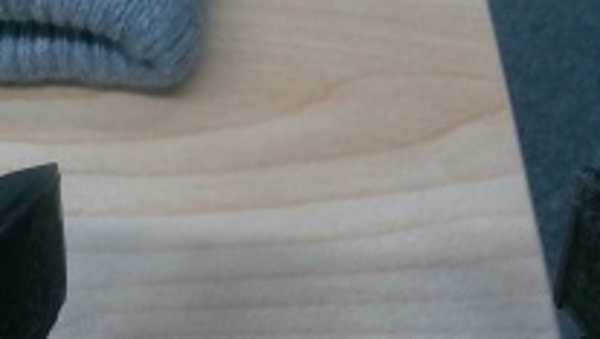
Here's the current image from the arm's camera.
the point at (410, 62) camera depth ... 16.7 cm
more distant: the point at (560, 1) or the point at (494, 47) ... The point at (560, 1)
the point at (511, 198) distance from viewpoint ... 14.3 cm
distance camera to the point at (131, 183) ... 13.9 cm
